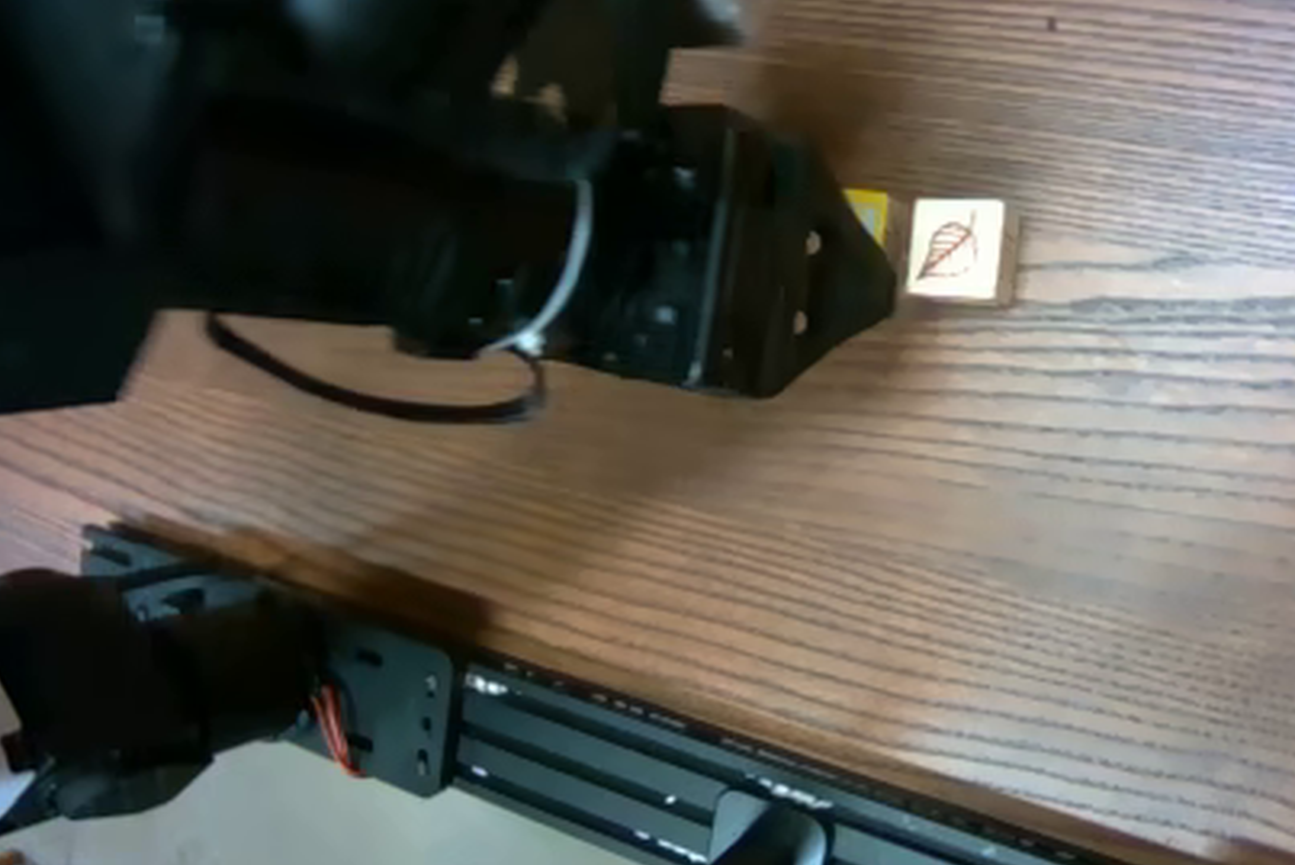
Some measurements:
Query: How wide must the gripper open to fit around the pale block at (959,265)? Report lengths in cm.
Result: 3.2 cm
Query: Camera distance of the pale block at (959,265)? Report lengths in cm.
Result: 33.4 cm
